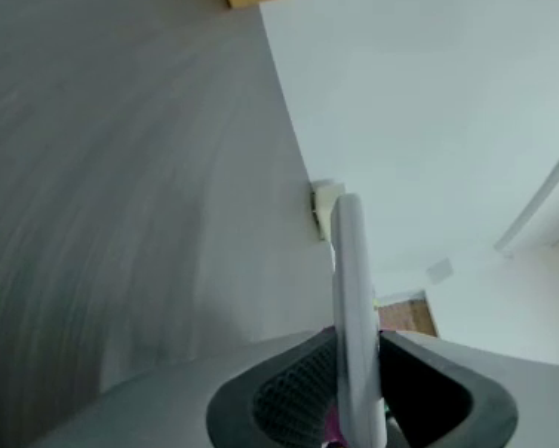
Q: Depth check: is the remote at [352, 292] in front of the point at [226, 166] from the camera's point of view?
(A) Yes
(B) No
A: A
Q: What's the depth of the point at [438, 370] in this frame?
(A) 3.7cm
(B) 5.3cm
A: B
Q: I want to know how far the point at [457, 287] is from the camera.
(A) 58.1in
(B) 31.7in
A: A
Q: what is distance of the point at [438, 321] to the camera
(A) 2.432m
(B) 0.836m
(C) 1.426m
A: C
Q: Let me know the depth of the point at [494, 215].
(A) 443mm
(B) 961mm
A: B
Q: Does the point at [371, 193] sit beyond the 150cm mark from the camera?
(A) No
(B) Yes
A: A
